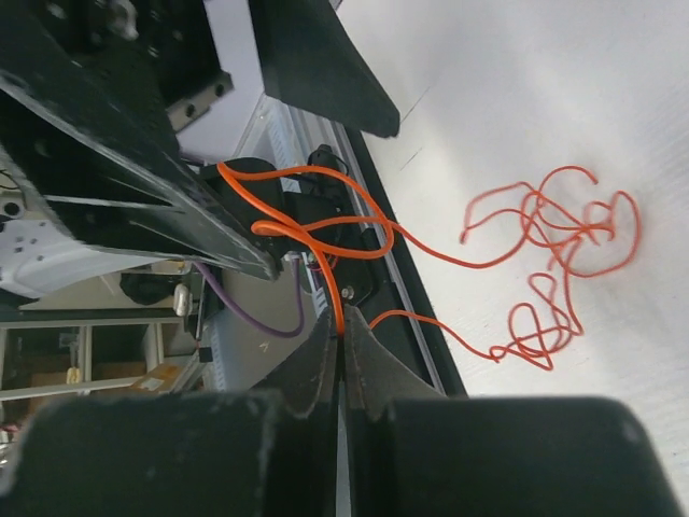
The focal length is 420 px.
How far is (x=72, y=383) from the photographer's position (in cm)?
224.7

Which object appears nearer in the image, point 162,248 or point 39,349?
point 162,248

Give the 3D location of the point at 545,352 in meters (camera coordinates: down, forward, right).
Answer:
(0.058, 0.273, 0.130)

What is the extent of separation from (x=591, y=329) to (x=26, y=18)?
28.9 cm

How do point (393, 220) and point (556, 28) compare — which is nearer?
point (556, 28)

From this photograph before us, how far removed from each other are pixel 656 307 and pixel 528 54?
188 mm

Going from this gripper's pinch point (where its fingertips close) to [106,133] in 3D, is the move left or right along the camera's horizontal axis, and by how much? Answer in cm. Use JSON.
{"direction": "left", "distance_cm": 6.4}

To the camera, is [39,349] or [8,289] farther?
[39,349]

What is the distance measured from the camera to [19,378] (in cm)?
221.3

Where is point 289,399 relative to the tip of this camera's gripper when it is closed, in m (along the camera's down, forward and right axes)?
(0.005, -0.078, -0.008)

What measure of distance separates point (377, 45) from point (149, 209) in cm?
37.6

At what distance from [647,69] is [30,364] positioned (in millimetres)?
2876

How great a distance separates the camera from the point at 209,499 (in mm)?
29

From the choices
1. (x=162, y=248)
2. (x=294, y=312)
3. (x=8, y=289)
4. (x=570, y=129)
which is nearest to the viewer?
(x=162, y=248)

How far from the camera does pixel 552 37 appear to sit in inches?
10.97

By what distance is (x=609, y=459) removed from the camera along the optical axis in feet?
0.099

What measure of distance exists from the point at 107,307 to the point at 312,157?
237.1cm

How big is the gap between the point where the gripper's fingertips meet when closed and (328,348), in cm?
4.8

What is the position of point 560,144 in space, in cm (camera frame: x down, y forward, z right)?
(-7.8, 27.1, 14.0)

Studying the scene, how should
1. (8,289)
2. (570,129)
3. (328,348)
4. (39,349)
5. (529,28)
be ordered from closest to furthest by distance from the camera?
(328,348)
(570,129)
(529,28)
(8,289)
(39,349)

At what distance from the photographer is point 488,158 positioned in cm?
31.7

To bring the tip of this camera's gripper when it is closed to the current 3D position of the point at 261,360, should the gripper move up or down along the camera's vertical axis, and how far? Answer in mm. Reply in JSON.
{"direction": "down", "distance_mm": 124}

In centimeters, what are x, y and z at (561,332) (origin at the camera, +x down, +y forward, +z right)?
(4.3, 26.5, 13.7)

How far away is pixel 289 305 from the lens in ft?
1.854

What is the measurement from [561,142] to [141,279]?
8.327 feet

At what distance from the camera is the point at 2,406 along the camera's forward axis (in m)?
2.098

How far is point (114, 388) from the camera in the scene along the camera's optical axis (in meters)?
2.272
